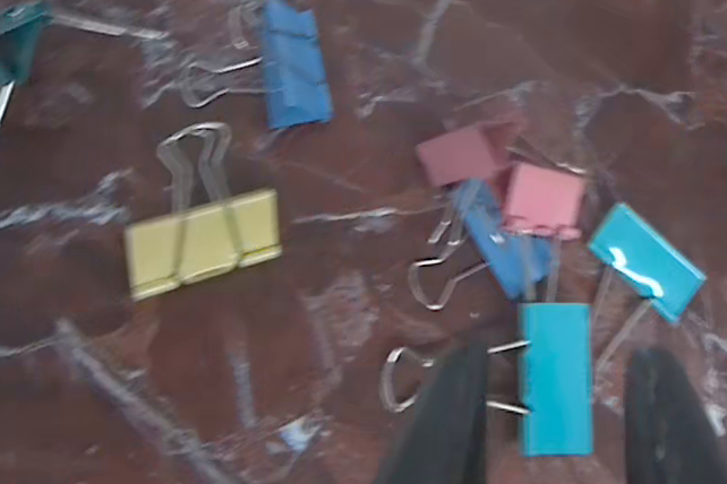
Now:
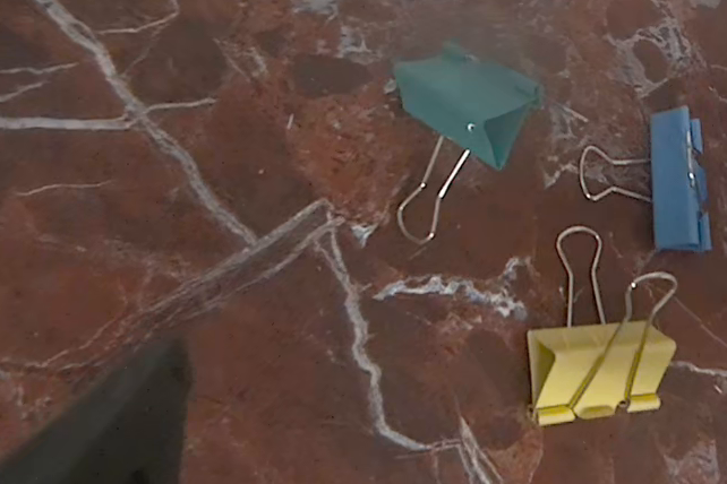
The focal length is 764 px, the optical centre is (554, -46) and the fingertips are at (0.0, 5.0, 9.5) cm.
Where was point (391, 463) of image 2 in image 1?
out of view
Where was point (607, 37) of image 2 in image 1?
out of view
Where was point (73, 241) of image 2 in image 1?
out of view
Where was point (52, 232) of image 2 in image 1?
out of view
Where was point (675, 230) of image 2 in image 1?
[279, 104]
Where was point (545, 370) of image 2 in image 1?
[137, 254]
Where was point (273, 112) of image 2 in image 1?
out of view
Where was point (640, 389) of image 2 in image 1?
[253, 245]
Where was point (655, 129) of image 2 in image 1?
[262, 31]
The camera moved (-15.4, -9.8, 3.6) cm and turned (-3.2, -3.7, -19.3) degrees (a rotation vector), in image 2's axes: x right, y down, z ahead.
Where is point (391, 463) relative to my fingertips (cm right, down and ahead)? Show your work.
Same point in image 1: out of view, so can't triangulate
Depth ≈ 23.4 cm
Right of the camera ≈ -5.0 cm
Down from the camera ≈ 14.6 cm
Offset = (right, down, depth) − fingertips = (-5.0, 14.6, 23.4) − (0.0, 5.0, 9.5) = (-5.0, 9.6, 13.9) cm
Between the fingers? no
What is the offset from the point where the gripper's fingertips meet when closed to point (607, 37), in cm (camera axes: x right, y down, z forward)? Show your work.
Same point in image 1: out of view, so can't triangulate
Depth ≈ 33.5 cm
Right of the camera ≈ 2.3 cm
Down from the camera ≈ 3.4 cm
Offset = (right, down, depth) − fingertips = (2.3, 3.4, 33.5) − (0.0, 5.0, 9.5) = (2.3, -1.6, 24.0) cm
Between the fingers? no
